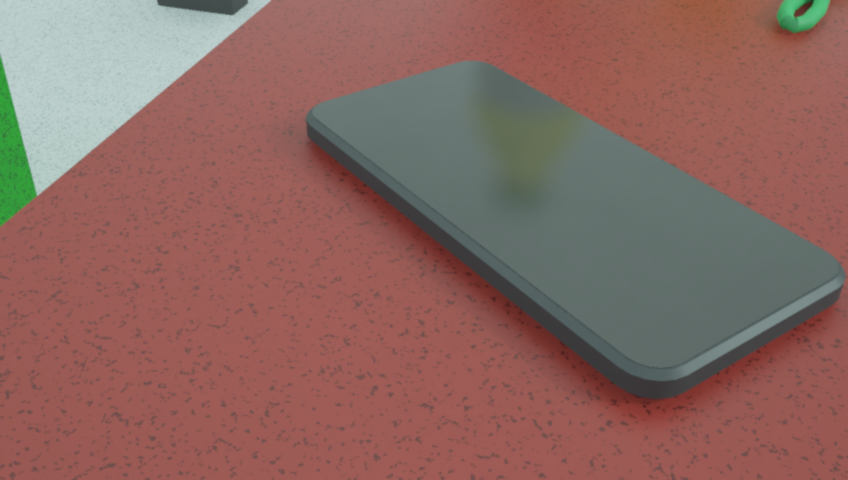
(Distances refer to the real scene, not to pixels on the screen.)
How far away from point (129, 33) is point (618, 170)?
2.248 m

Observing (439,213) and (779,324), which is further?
(439,213)

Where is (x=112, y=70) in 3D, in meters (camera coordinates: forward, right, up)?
(2.138, -0.703, 0.382)

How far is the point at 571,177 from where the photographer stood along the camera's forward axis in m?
0.252

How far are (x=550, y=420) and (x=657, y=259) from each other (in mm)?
54

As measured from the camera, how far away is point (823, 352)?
8.22 inches

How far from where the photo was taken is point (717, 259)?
0.223m

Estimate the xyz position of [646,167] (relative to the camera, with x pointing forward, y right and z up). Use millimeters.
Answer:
(257, 60, 20)

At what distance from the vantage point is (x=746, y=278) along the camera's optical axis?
0.217 meters

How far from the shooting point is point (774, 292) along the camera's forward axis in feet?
0.698

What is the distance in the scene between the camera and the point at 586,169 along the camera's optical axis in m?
0.256

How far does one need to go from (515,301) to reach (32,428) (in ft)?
0.347

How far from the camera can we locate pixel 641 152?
0.866 ft

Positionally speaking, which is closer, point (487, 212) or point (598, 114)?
point (487, 212)

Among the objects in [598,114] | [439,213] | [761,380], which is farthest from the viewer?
[598,114]

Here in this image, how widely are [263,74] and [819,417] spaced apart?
0.208 m

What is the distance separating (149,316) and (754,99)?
0.674 feet

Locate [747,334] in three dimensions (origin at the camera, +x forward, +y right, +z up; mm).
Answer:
(202, 69, -20)

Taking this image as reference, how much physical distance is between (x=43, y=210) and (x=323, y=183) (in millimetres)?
74

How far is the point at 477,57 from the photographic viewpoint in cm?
33.5

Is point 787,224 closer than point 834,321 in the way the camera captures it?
No

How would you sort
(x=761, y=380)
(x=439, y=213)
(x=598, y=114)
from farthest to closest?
(x=598, y=114)
(x=439, y=213)
(x=761, y=380)

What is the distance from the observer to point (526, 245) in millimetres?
226
